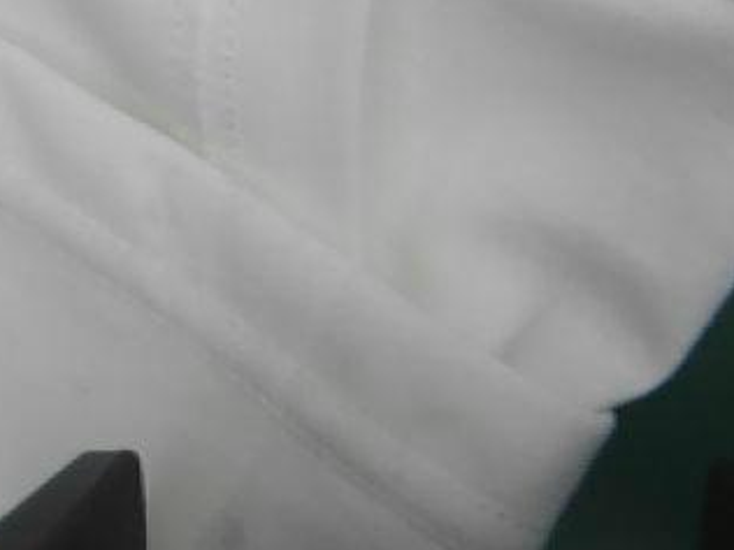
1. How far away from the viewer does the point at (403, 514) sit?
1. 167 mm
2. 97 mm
1
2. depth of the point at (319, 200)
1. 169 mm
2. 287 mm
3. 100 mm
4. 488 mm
1
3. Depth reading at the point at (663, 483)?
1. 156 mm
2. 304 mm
1
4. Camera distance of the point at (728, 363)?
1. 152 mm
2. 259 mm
1
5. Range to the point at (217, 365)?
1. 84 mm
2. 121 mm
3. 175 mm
3
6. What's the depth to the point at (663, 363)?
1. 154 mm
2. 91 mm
1
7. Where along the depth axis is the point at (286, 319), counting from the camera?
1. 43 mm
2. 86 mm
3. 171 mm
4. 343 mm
3
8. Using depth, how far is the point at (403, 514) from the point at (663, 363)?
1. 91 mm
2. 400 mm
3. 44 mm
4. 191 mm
3
